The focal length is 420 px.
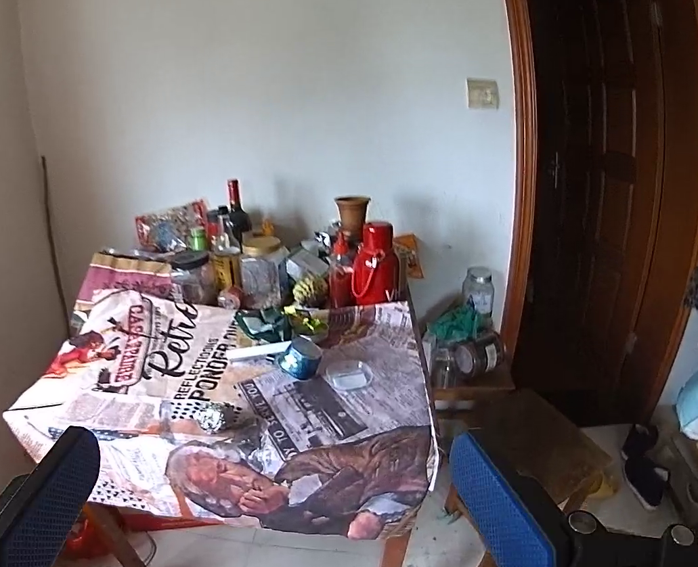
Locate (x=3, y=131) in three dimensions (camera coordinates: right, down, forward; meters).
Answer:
(-1.065, -0.527, 0.926)

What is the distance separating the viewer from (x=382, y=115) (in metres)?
1.082

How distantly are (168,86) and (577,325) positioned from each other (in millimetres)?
2129

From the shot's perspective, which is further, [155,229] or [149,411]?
[155,229]

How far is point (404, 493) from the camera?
556 millimetres

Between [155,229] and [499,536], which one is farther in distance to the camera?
[155,229]

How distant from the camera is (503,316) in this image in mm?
1306

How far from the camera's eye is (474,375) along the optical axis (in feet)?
3.671

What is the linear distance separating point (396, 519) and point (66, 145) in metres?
1.412

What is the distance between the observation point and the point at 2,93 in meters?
0.892

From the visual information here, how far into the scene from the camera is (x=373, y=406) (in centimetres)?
63.8

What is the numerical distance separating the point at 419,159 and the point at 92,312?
949 millimetres

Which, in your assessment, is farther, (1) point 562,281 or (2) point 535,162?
(1) point 562,281

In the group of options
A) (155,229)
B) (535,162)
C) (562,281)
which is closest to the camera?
(535,162)

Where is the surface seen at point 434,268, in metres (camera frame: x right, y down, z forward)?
(0.264, -0.048, 1.259)

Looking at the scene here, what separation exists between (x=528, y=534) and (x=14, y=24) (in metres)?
1.699

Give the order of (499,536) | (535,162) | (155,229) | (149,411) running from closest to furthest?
1. (499,536)
2. (149,411)
3. (535,162)
4. (155,229)

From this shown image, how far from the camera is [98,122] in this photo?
1.079m

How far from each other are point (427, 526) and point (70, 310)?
1.468 metres

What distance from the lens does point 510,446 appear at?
892 mm

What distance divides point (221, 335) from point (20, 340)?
80.2 cm

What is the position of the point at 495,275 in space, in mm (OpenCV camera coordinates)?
(465, -30, 1259)

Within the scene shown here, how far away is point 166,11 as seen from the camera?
0.948 m
